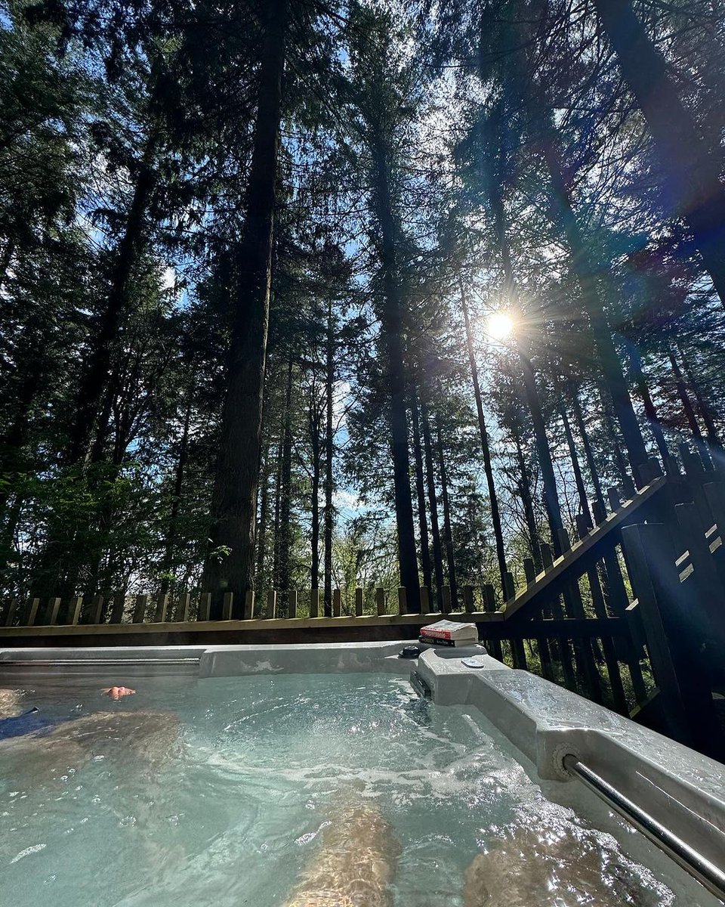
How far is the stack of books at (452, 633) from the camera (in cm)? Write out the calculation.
Opposite edges: (419, 630), (478, 635)
Real span: about 33.3 cm
Span in the image = sqrt((478 - 419)^2 + (635 - 630)^2) = 59 px
Focal length: about 390 px
Depth = focal length * real span / span in the image = 390 * 33.3 / 59 = 220.1 cm
